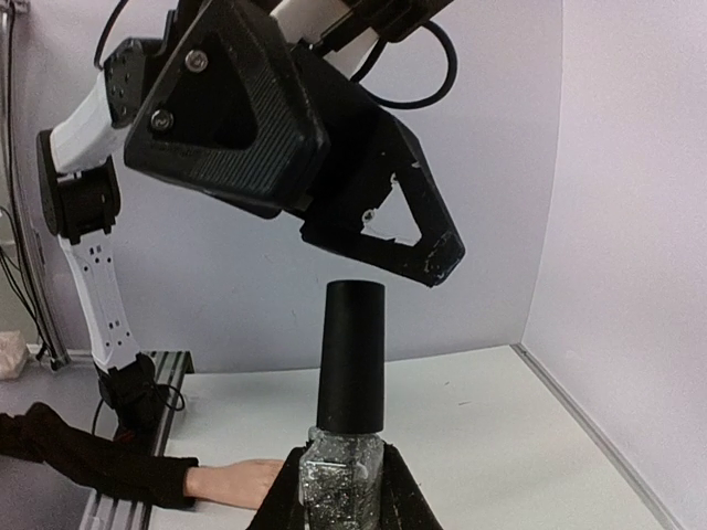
### Distance of the spot at pixel column 411, row 285 from the lens, in centimeters?
72.7

### Range to the spot at pixel column 60, row 277, in centimeters?
60.8

### what depth is the small bottle near column 345, row 473 at
(in centimeters)
7.3

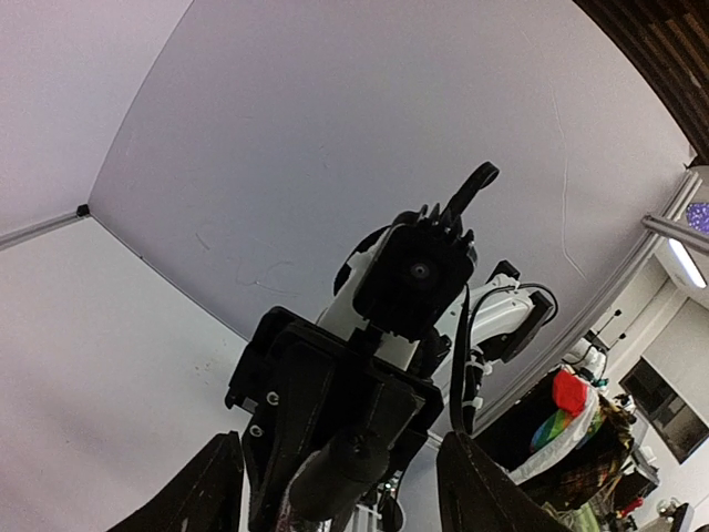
### Distance of the spot at pixel column 603, row 114 from the lens, in centimeters?
58.6

### Range to the cap near column 355, row 466, in centimeters?
8.0

### what depth is the spot at pixel column 142, row 239 at
(in centimeters)
75.5

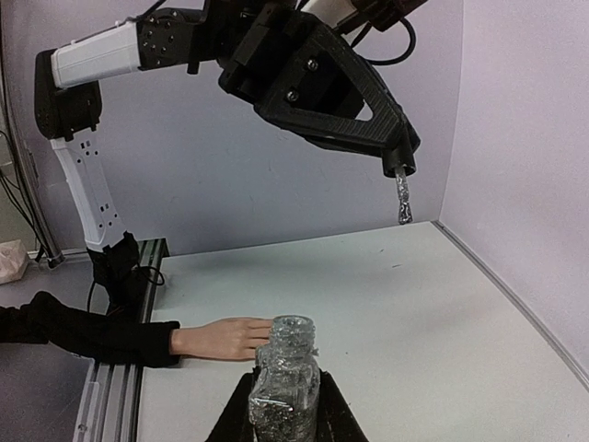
### Distance of the spot at pixel column 119, row 201 from the lens, in centimeters?
65.1

### Range to the spot at pixel column 53, row 40, in centimeters?
44.6

### what depth is the spot at pixel column 186, row 166 at
(in centimeters)
64.7

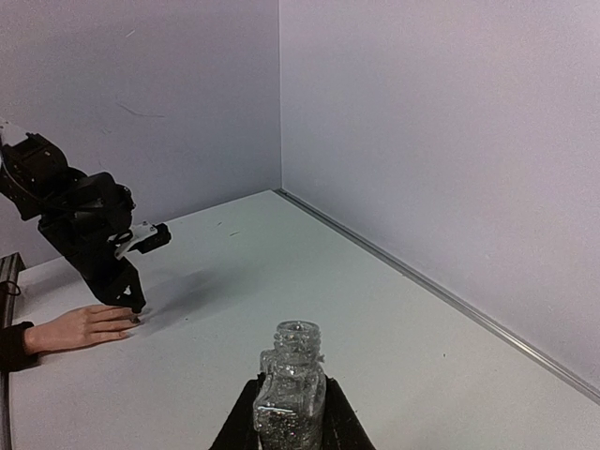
### Distance of the metal strip near column 441, row 295 from the lens, in centimeters?
53.0

### Range to the open glitter polish bottle near column 291, row 389, in centimeters?
7.4

### what depth is the spot at pixel column 244, row 128 at
(in centimeters)
80.2

